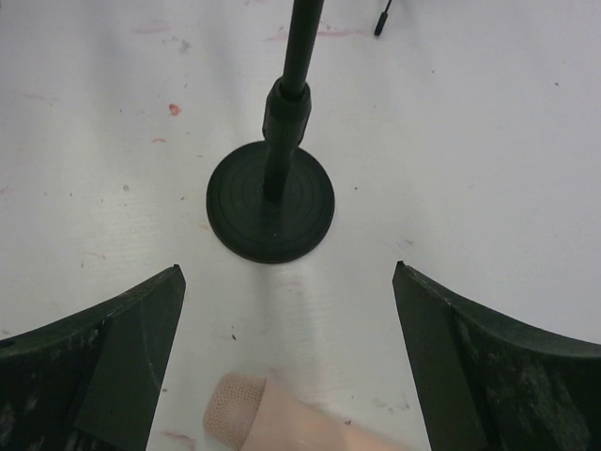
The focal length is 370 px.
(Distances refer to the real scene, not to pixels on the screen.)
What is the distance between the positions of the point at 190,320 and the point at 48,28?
31.0 cm

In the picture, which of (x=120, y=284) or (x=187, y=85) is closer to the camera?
(x=120, y=284)

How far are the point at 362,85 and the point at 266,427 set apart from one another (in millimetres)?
322

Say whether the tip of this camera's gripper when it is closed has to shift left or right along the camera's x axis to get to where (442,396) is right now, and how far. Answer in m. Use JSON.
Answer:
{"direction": "right", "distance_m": 0.044}

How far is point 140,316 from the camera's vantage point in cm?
11.0

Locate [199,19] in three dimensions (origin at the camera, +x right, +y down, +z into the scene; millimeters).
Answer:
(-106, -214, 375)

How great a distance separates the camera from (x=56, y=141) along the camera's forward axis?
1.028 ft

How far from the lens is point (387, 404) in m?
0.29

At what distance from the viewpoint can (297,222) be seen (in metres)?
0.31

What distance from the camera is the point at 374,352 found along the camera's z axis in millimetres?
297

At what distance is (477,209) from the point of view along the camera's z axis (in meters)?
0.35

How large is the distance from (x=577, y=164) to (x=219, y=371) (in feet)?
1.34

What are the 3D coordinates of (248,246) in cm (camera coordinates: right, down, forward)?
(-4.4, 1.5, 29.7)

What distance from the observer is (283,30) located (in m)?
0.39

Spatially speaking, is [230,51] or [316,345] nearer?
[316,345]

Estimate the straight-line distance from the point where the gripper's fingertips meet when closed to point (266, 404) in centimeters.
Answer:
12.7

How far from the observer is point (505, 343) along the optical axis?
0.238 feet

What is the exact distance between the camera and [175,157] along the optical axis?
0.32 m

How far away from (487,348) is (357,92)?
0.34 m

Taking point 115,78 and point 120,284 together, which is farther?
point 115,78

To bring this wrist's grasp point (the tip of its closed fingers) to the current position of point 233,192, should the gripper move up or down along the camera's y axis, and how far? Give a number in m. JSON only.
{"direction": "up", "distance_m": 0.049}

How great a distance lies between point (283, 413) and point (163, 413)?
0.301 ft

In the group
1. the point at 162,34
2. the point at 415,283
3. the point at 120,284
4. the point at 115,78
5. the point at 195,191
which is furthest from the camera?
the point at 162,34

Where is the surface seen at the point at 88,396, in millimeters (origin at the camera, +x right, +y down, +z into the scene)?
(-49, 39, 83)

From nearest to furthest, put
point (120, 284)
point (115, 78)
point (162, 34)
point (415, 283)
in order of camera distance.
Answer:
point (415, 283)
point (120, 284)
point (115, 78)
point (162, 34)

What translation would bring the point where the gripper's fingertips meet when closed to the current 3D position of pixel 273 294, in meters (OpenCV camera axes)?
(-0.018, 0.035, 0.151)

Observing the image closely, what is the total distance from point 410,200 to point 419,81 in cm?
14.1
